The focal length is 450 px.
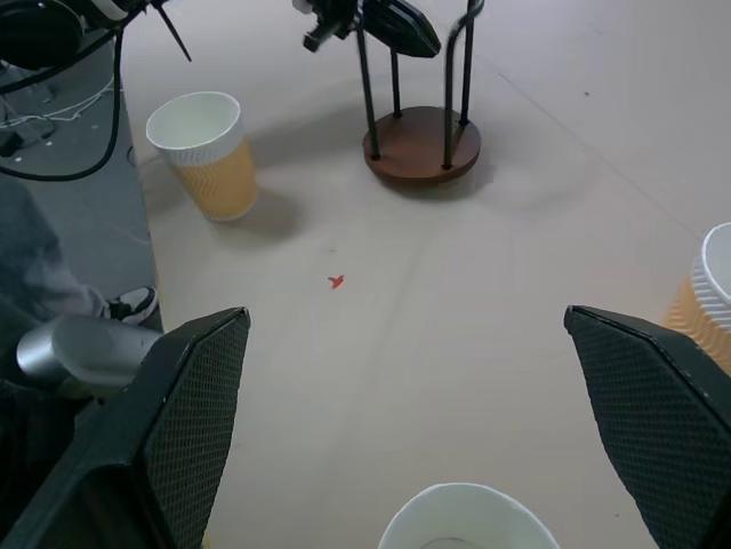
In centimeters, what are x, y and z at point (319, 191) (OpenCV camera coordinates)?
(-3.6, -7.3, 39.8)

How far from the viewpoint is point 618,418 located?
8.2 cm

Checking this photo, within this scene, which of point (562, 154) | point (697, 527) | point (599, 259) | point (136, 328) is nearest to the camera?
point (697, 527)

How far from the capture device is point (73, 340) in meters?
0.433

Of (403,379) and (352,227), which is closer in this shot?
(403,379)

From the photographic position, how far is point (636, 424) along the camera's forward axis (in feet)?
0.251

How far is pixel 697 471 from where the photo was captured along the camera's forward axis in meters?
0.063

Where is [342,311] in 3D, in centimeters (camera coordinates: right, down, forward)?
(-1.3, 2.7, 32.4)

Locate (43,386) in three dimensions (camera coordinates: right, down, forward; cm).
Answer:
(-28.9, 10.2, 40.7)

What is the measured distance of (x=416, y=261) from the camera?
0.347 metres

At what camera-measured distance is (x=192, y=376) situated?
0.071 m

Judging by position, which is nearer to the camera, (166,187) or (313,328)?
(313,328)

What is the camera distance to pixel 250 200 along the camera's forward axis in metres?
0.387

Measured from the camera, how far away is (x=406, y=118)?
0.442 m

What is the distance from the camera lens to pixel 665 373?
69 millimetres

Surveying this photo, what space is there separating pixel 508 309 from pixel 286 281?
16.4 centimetres

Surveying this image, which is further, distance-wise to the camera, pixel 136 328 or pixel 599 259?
pixel 136 328

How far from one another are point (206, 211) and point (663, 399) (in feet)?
1.191

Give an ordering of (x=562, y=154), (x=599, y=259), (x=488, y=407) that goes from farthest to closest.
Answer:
(x=562, y=154) → (x=599, y=259) → (x=488, y=407)

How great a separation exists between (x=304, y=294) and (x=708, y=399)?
11.33 inches

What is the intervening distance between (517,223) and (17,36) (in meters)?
0.398

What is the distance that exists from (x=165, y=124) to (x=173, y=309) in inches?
5.72

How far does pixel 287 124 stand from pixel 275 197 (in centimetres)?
10.3
